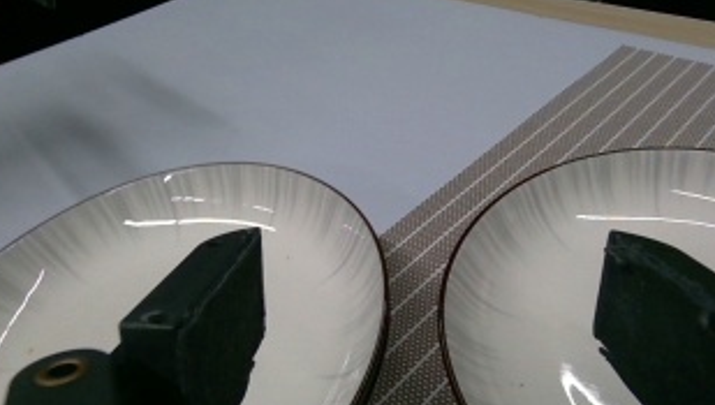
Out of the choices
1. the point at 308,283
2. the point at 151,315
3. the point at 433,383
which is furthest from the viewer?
the point at 308,283

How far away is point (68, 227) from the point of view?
238 millimetres

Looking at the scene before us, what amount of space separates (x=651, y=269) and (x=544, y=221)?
5.58 inches

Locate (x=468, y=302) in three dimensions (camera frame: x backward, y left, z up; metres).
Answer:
(-0.185, -0.042, -0.037)

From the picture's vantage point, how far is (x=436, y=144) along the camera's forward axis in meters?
0.303

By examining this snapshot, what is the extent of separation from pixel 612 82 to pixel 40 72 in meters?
0.502

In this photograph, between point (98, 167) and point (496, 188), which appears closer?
point (496, 188)

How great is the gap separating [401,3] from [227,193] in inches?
12.49

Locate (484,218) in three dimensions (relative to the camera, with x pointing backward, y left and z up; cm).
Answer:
(-20.2, -5.2, -0.7)

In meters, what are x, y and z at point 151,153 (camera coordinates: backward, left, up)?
(-0.351, 0.140, 0.033)

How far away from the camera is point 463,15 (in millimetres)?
438

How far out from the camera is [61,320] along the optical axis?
22.3 cm

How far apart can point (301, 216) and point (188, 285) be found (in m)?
0.152

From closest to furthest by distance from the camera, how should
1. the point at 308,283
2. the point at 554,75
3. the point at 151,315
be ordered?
the point at 151,315
the point at 308,283
the point at 554,75

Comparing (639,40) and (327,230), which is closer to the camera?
(327,230)

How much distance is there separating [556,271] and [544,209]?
28mm

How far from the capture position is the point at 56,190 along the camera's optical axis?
0.335 metres

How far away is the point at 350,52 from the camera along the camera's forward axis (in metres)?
0.421

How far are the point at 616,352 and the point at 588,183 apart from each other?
14.8 cm

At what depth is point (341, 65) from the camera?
1.326 ft

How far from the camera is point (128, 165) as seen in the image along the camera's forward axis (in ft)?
1.131

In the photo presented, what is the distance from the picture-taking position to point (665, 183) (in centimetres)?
21.6

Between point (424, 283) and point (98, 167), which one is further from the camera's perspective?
point (98, 167)
